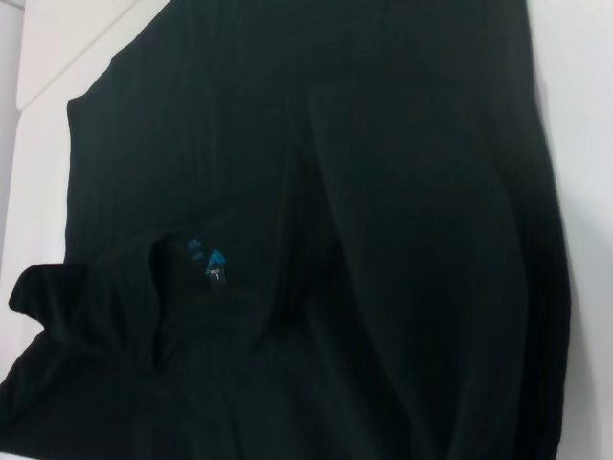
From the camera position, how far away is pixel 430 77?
0.996 feet

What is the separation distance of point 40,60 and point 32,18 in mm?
111

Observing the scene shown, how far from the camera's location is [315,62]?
362 millimetres

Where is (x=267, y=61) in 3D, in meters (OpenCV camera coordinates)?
(-0.030, -0.116, 0.397)

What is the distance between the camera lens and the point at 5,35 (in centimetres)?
88.1

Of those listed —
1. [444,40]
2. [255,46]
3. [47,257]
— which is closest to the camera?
[444,40]

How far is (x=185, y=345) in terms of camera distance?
407mm

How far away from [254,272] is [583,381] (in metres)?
0.203

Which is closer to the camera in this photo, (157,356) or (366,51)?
(366,51)

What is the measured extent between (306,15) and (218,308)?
7.82 inches

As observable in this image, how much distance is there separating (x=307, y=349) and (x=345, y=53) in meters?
0.174

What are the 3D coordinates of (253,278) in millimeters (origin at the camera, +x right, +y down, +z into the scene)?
(-38, 30, 372)

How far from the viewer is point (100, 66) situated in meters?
0.629

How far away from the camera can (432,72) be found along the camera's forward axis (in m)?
0.304

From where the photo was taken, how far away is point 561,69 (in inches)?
10.33

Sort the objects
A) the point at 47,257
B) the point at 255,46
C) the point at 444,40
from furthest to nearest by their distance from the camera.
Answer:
the point at 47,257 > the point at 255,46 > the point at 444,40

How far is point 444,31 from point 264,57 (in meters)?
0.141

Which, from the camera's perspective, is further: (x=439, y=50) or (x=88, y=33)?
(x=88, y=33)

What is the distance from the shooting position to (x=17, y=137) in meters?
0.828

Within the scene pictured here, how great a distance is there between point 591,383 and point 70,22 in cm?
71.0

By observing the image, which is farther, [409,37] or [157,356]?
[157,356]

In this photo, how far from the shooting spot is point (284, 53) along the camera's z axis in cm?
38.5

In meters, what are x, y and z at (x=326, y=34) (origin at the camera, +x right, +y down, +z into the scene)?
(0.009, -0.122, 0.359)
